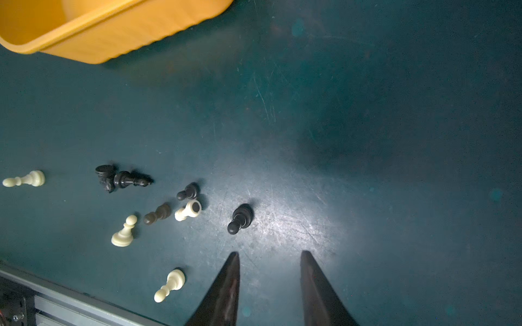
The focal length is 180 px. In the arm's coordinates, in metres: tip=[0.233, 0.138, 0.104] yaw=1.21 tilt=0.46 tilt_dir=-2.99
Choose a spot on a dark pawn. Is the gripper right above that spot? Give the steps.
Dark pawn: pixel (243, 213)
Where the gripper would land: (288, 206)
Offset right in the picture ≈ -0.046 m
Offset up in the picture ≈ -0.008 m
Picture right, in the arm's axes = (cos(yaw), sin(yaw)) = (cos(1.21), sin(1.21)) = (0.353, 0.936)
Picture up, in the arm's axes = (-sin(yaw), cos(yaw)) = (-0.936, 0.353)
Move = offset right · picture right + offset up · picture up = -0.046 · (0.353, 0.936) + (-0.008) · (-0.936, 0.353) = (-0.009, -0.046) m
Target = tip + move = (0.233, 0.138) + (-0.009, -0.046) = (0.224, 0.092) m
Length of the move = √((-0.009)² + (-0.046)²) = 0.047 m
Lined up (within 0.02 m)? 0.047 ≥ 0.02, so no
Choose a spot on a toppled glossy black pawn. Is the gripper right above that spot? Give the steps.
Toppled glossy black pawn: pixel (191, 193)
Where the gripper would land: (288, 206)
Offset right in the picture ≈ -0.109 m
Offset up in the picture ≈ 0.008 m
Picture right, in the arm's axes = (cos(yaw), sin(yaw)) = (cos(1.21), sin(1.21)) = (0.353, 0.936)
Picture up, in the arm's axes = (-sin(yaw), cos(yaw)) = (-0.936, 0.353)
Move = offset right · picture right + offset up · picture up = -0.109 · (0.353, 0.936) + 0.008 · (-0.936, 0.353) = (-0.046, -0.099) m
Target = tip + move = (0.233, 0.138) + (-0.046, -0.099) = (0.187, 0.039) m
Length of the move = √((-0.046)² + (-0.099)²) = 0.109 m
Lined up (within 0.02 m)? 0.109 ≥ 0.02, so no
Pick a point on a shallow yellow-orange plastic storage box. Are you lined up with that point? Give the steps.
Shallow yellow-orange plastic storage box: pixel (86, 31)
Where the gripper would land: (288, 206)
Offset right in the picture ≈ -0.166 m
Offset up in the picture ≈ 0.147 m
Picture right, in the arm's axes = (cos(yaw), sin(yaw)) = (cos(1.21), sin(1.21)) = (0.353, 0.936)
Picture up, in the arm's axes = (-sin(yaw), cos(yaw)) = (-0.936, 0.353)
Move = offset right · picture right + offset up · picture up = -0.166 · (0.353, 0.936) + 0.147 · (-0.936, 0.353) = (-0.196, -0.103) m
Target = tip + move = (0.233, 0.138) + (-0.196, -0.103) = (0.037, 0.035) m
Length of the move = √((-0.196)² + (-0.103)²) = 0.221 m
Lined up (within 0.02 m)? 0.221 ≥ 0.02, so no
